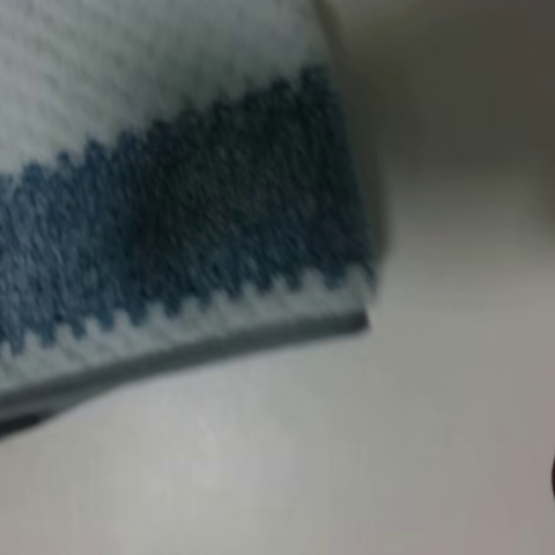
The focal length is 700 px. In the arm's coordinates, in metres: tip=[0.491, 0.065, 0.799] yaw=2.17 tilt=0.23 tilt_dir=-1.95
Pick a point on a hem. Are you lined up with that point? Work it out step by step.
Hem: pixel (185, 352)
Going straight down, the gripper lands at: (278, 346)
Error right in the picture: about -0.025 m
Error up in the picture: about -0.002 m
Picture right, in the arm's axes = (cos(yaw), sin(yaw)) = (cos(2.17), sin(2.17)) = (-0.564, 0.826)
Picture up, in the arm's axes = (-sin(yaw), cos(yaw)) = (-0.826, -0.564)
Move = error right * picture right + error up * picture up = -0.025 * (-0.564, 0.826) + (-0.002) * (-0.826, -0.564) = (0.016, -0.020) m
Target = tip + move = (0.491, 0.065) + (0.016, -0.020) = (0.507, 0.045) m
Length of the move = sqrt(0.016^2 + (-0.020)^2) = 0.026 m
Lined up (within 0.02 m)? 0.026 >= 0.02, so no
